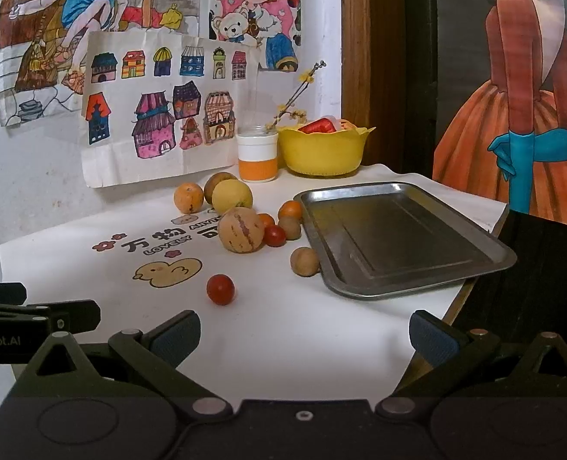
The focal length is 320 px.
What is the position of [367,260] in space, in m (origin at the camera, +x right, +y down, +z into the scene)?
(0.087, 0.031, 0.324)

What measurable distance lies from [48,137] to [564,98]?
1.094 m

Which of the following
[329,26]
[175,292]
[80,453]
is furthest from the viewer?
[329,26]

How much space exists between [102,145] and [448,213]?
53.2cm

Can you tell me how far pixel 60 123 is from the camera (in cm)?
39.0

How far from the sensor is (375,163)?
79.7 centimetres

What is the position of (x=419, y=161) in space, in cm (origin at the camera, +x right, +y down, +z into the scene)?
(40.1, -20.8, 88.3)

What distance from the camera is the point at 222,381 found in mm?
180

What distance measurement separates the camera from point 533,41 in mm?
531

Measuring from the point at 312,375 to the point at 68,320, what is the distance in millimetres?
147

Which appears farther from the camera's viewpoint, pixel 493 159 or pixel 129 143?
pixel 493 159

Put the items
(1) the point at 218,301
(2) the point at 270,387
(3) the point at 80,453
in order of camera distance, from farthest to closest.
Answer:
(1) the point at 218,301
(2) the point at 270,387
(3) the point at 80,453

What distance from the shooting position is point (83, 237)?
390 millimetres

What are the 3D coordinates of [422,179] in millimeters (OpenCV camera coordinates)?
(297, -111, 643)

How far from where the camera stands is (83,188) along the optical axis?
17.55 inches

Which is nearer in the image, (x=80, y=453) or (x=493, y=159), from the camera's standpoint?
(x=80, y=453)

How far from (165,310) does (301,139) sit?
17.62 inches

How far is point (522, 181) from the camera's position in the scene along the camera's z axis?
68.2cm

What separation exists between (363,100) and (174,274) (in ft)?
2.036

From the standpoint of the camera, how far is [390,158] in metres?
0.857

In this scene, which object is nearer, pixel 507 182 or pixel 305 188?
pixel 305 188

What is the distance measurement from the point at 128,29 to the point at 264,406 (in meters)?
0.577

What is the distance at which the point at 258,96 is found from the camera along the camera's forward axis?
25.81 inches
